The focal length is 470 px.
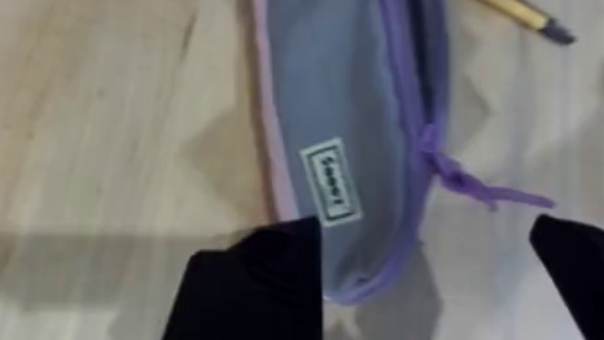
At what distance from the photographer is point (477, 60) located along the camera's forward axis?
13.89 inches

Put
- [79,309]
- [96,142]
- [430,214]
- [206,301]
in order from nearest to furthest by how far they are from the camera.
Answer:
[206,301]
[79,309]
[96,142]
[430,214]

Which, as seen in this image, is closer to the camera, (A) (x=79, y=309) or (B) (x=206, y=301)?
(B) (x=206, y=301)

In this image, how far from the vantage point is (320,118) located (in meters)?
0.215

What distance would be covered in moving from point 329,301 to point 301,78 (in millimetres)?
129

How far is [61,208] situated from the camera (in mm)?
233

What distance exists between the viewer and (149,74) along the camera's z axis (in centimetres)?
26.4

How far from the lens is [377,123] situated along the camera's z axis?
0.661ft

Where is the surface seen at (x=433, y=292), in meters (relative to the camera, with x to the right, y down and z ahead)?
(0.084, 0.078, 0.293)

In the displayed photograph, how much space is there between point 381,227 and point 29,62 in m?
0.192

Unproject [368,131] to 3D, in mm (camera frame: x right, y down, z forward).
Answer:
(29, -16, 204)

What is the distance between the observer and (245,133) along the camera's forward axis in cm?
27.4

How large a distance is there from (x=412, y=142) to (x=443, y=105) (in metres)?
0.022

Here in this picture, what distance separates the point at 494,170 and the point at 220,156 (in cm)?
19.5

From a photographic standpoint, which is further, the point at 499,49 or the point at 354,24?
the point at 499,49

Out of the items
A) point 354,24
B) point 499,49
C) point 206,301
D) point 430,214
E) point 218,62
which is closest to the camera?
point 206,301

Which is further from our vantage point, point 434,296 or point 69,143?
point 434,296

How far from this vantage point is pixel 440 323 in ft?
0.950

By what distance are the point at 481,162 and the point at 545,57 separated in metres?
0.120

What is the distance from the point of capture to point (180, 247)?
247mm

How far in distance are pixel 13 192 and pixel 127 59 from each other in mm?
89

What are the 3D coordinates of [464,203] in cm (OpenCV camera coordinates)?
(11.2, 2.3, 31.8)

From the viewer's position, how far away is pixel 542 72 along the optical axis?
37.4 centimetres
